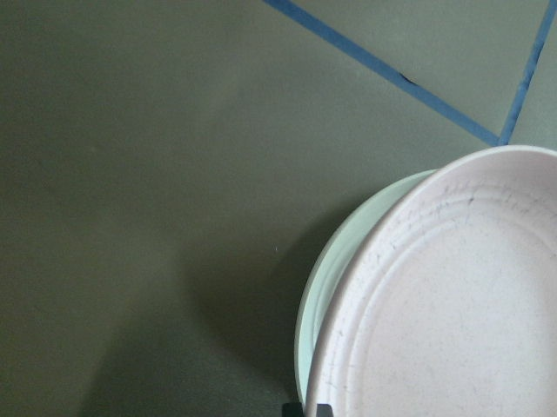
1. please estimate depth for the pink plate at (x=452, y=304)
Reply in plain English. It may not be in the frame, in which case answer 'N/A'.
7.9 inches, roughly.
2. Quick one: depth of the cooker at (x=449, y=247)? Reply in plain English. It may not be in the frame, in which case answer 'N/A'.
N/A
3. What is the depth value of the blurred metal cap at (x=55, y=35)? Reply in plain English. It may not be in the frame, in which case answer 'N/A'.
N/A
